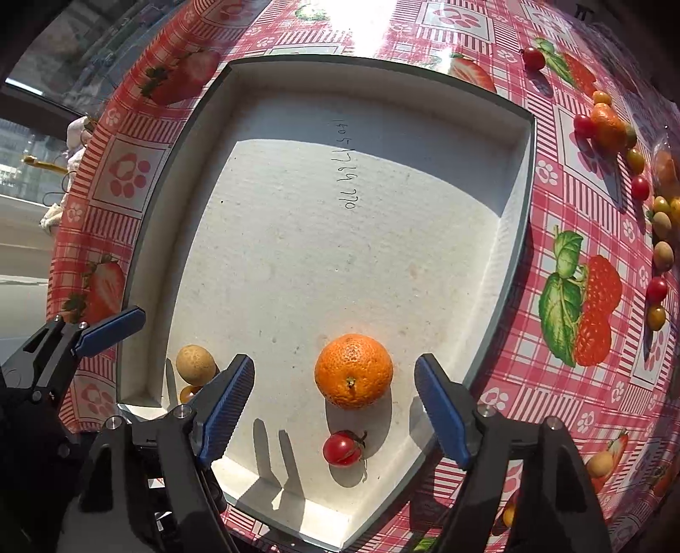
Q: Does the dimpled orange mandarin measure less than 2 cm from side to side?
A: No.
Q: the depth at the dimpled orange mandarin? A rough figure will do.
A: 11 cm.
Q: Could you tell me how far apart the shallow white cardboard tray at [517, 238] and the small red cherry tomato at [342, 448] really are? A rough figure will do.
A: 13 cm.
